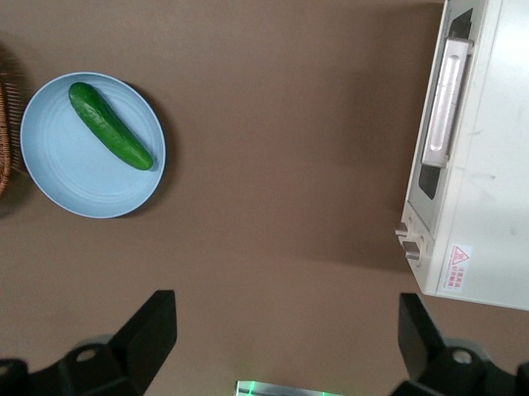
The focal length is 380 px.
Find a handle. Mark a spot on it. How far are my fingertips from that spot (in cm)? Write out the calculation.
Where the fingertips would meet: at (294, 293), depth ≈ 15.5 cm
Handle: at (456, 47), depth ≈ 38.1 cm
Ahead = object depth - fingertip depth = 38.1 - 15.5 = 22.6 cm
Right of the fingertips ≈ 15.0 cm
Down from the fingertips ≈ -17.1 cm
Distance = √(ahead² + right² + down²) = √(22.6² + 15.0² + (-17.1)²) = 32.1 cm
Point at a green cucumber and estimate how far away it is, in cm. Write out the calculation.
Pixel: (88, 103)
Opposite edges: (72, 84), (143, 170)
Size in the image = √((143 - 72)² + (170 - 84)²) = 112 px
Actual size ≈ 15.9 cm
Distance from the camera = focal length · actual size / size in the image = 380 · 15.9 / 112 = 53.9 cm
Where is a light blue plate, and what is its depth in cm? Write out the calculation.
Pixel: (81, 176)
Opposite edges: (93, 73), (93, 217)
Size in the image = 217 - 73 = 144 px
Actual size ≈ 22.5 cm
Distance from the camera = focal length · actual size / size in the image = 380 · 22.5 / 144 = 59.4 cm
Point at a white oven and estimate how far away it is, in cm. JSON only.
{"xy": [515, 216], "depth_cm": 39.0}
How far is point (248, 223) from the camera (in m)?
0.616
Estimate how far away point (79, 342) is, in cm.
66.2
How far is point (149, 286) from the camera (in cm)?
64.0
